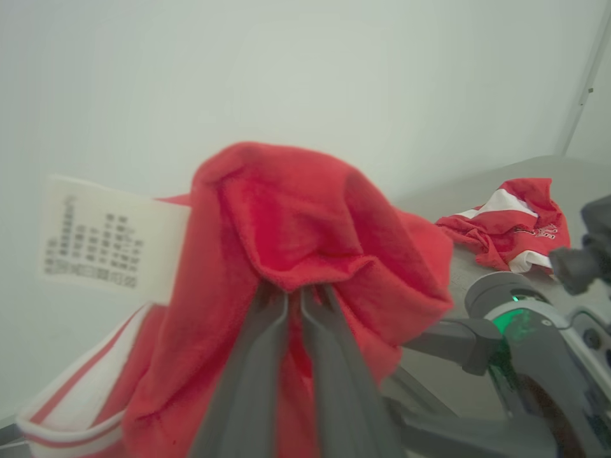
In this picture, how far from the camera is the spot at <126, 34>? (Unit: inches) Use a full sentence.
The estimated depth of the spot at <126, 34> from the camera is 17.3 in.

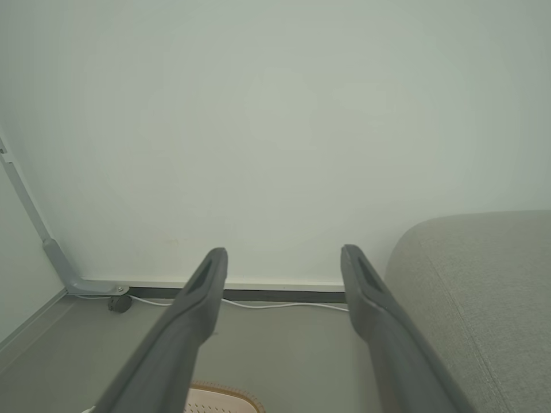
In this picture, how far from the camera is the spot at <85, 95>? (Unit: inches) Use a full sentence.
The estimated depth of the spot at <85, 95> from the camera is 26.3 in.

